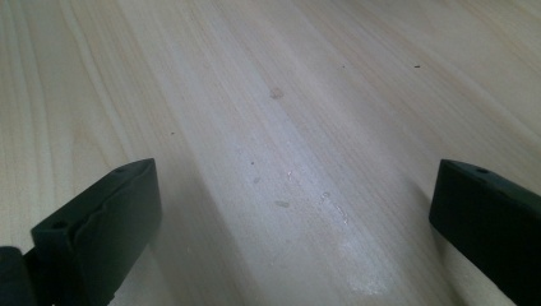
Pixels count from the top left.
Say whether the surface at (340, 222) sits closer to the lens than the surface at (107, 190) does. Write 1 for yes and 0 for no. 0
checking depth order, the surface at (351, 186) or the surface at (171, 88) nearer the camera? surface at (351, 186)
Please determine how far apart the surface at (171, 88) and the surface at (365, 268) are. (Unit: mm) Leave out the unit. 104
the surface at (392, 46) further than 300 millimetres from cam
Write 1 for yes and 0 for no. 0
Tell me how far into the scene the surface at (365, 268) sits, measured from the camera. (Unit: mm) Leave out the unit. 89
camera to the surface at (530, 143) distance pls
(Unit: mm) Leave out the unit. 109
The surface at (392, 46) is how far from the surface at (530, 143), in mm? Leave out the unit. 69
